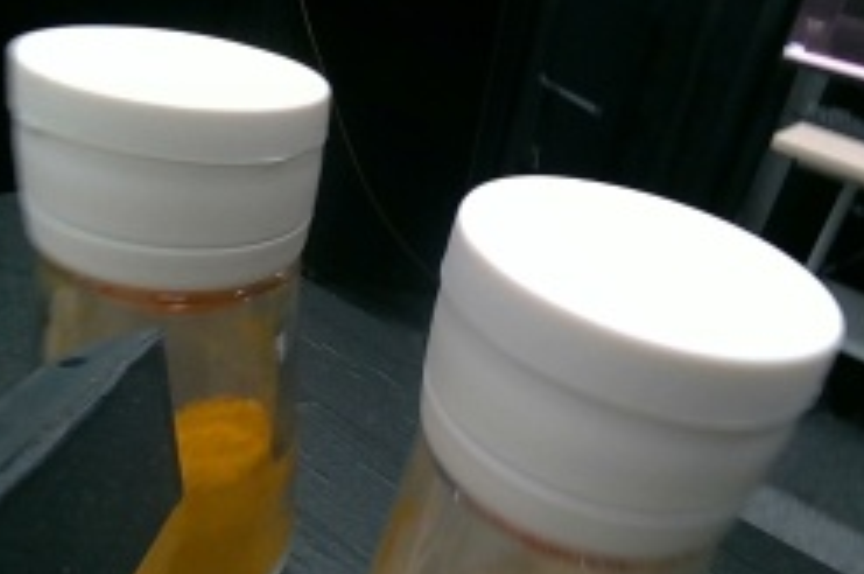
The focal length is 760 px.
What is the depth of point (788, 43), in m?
1.879
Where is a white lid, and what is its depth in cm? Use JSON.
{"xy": [169, 120], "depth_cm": 12.1}
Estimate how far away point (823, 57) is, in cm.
185.6
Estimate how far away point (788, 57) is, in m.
1.881
